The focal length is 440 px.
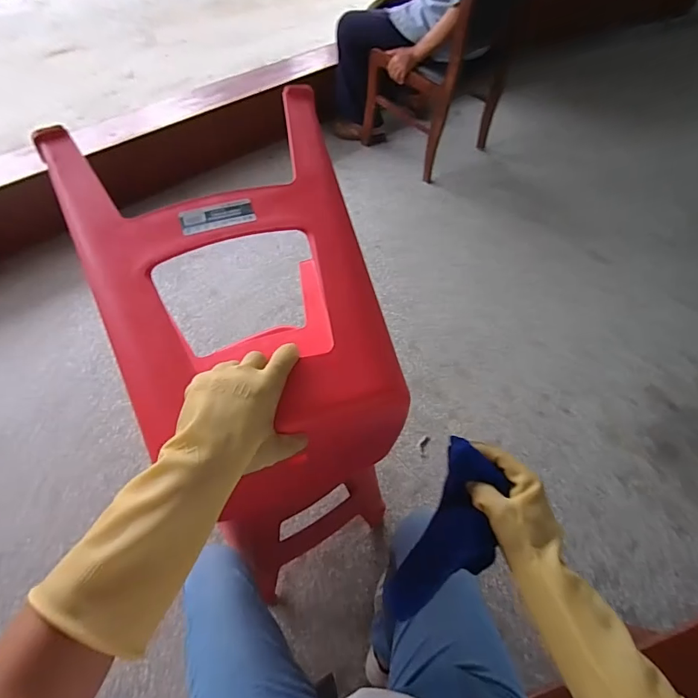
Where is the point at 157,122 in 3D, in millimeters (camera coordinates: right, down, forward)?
(-821, -968, 1886)

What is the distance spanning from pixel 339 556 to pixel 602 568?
686mm

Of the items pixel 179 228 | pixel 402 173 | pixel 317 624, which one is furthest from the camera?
pixel 402 173

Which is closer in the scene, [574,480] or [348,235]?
[348,235]

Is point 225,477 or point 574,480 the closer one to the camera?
point 225,477

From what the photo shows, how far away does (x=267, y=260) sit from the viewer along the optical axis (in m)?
1.772

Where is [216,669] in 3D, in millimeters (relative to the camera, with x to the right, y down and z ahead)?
(-175, 423, 582)

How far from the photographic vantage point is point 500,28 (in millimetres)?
1892

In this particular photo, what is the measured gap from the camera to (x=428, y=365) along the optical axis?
147.5 centimetres

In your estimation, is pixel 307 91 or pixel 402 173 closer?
pixel 307 91

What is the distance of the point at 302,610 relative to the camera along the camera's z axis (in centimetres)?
108.0

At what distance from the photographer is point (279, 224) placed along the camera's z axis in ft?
1.715

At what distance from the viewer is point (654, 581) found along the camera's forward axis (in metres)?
1.152

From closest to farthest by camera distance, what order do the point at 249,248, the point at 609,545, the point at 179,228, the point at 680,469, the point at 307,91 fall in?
the point at 179,228 → the point at 307,91 → the point at 609,545 → the point at 680,469 → the point at 249,248

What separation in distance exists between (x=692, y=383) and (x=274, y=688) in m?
1.657

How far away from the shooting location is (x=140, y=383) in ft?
1.493

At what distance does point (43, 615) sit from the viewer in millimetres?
279

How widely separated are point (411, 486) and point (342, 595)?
1.120ft

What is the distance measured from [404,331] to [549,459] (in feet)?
1.998

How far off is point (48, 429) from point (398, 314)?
1.180 m

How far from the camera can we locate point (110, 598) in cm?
29.6

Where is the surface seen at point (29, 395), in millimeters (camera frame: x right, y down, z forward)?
(-1008, 148, 1393)

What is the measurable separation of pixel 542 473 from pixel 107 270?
119.0cm
